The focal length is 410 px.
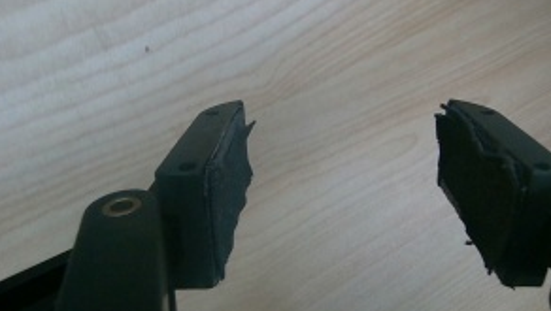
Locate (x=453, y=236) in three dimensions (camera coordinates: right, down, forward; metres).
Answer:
(0.092, 0.042, 0.203)

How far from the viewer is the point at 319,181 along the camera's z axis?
0.197m

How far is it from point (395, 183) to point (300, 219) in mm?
51

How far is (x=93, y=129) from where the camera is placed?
187mm

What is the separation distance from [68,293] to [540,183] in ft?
0.257

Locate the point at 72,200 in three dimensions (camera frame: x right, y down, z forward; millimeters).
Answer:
(-85, 19, 183)

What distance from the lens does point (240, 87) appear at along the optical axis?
0.197 m

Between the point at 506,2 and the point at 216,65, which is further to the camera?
the point at 506,2

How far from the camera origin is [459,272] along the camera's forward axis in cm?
20.1

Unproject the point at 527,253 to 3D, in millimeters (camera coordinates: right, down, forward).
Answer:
(49, 19, 75)

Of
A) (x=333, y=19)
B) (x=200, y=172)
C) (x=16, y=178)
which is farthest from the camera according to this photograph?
(x=333, y=19)

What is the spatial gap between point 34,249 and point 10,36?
0.300ft

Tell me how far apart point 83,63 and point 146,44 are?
0.028 meters

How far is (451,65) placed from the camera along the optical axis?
212 mm

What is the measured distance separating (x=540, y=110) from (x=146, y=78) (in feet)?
0.689

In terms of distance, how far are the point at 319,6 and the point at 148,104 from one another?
0.097 metres

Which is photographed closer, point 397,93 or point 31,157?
point 31,157

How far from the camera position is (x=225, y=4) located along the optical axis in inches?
7.86

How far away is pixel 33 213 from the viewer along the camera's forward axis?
7.12 inches

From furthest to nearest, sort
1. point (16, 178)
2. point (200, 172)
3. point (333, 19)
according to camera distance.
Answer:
point (333, 19) → point (16, 178) → point (200, 172)

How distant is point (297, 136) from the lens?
0.649 feet

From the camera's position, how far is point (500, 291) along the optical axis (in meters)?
0.203

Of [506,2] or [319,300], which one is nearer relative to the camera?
[319,300]
